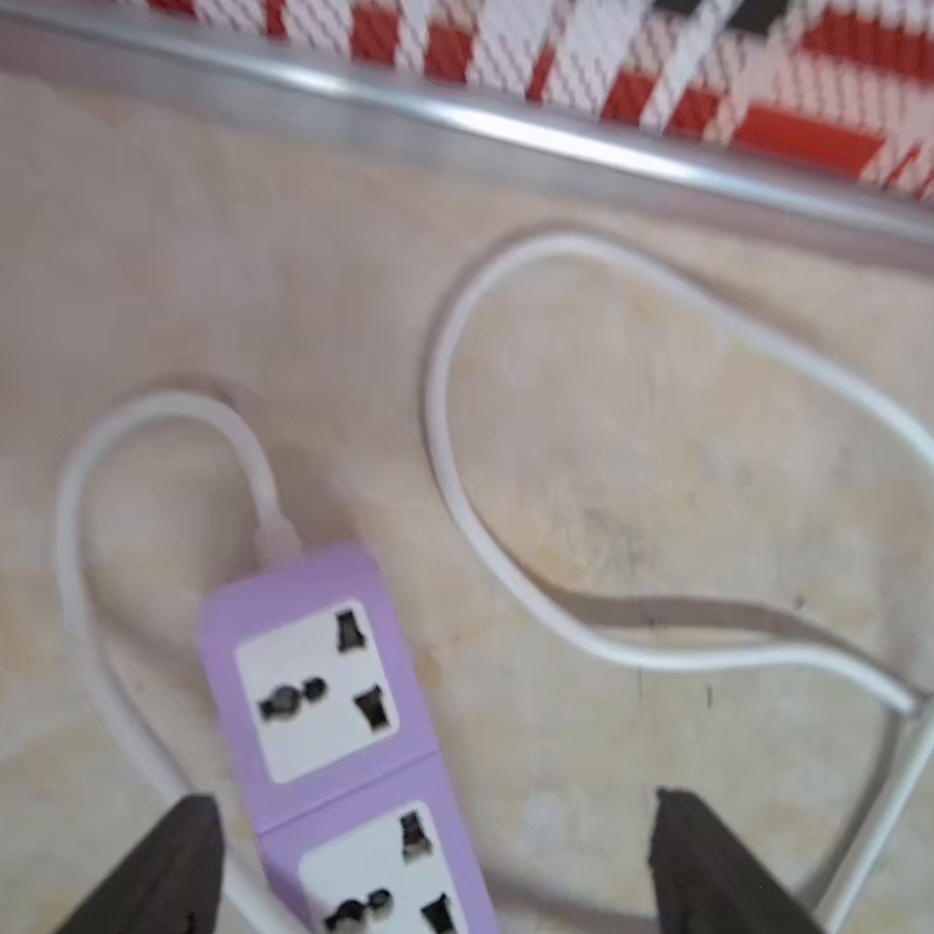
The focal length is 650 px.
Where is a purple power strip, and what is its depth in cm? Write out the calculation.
Position in the image: (388, 784)
Edges: (261, 851), (451, 789)
Apparent span = sqrt((451 - 261)^2 + (851 - 789)^2) = 200 px
True span ≈ 4.9 cm
Depth = focal length * true span / apparent span = 650 * 4.9 / 200 = 15.9 cm
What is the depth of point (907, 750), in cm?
22.6
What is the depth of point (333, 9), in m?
0.253
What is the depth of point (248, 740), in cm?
16.3
